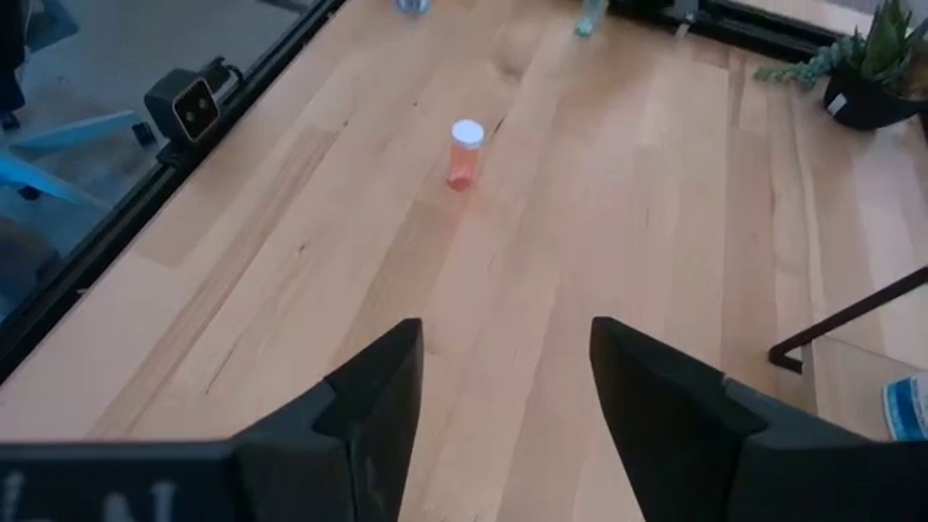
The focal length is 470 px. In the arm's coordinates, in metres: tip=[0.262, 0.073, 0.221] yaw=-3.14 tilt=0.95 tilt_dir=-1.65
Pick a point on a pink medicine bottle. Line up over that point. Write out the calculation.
Pink medicine bottle: at (466, 129)
Spot straight below the gripper: (435, 485)
Gap right in the image ≈ 0.011 m
Gap up in the image ≈ 0.259 m
Image right, in the arm's axes = (cos(yaw), sin(yaw)) = (cos(-3.14), sin(-3.14)) = (-1.000, -0.002)
Image up, in the arm's axes = (-sin(yaw), cos(yaw)) = (0.002, -1.000)
Move = gap right · image right + gap up · image up = 0.011 · (-1.000, -0.002) + 0.259 · (0.002, -1.000) = (-0.010, -0.259) m
Target = tip + move = (0.262, 0.073) + (-0.010, -0.259) = (0.252, -0.186) m
Length of the move = √((-0.010)² + (-0.259)²) = 0.259 m
Lined up before the move (within 0.02 m)? 0.259 ≥ 0.02, so no
